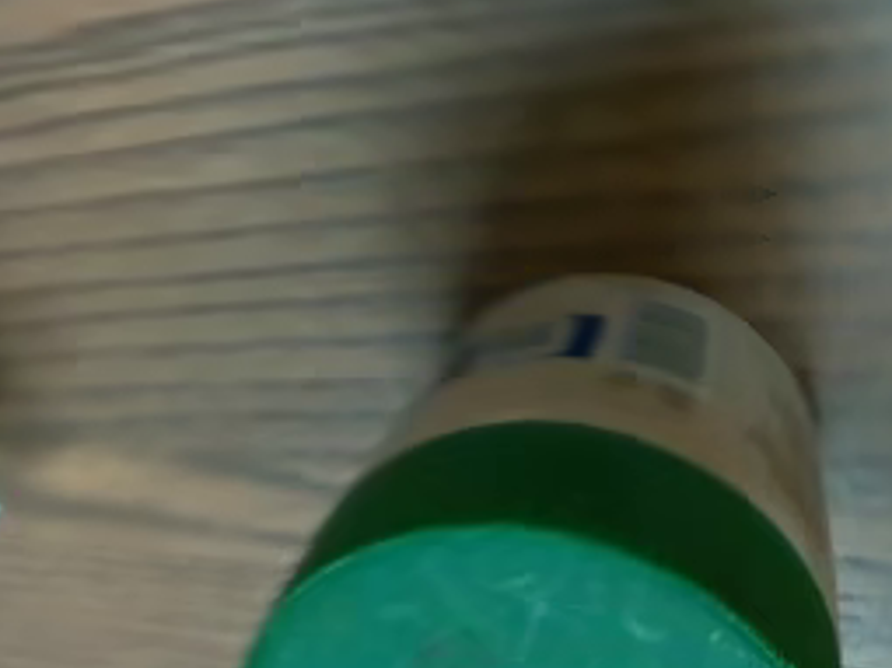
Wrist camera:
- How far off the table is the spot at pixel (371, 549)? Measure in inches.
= 3.2
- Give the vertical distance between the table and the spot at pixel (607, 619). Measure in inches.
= 3.3
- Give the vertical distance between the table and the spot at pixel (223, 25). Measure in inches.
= 0.0
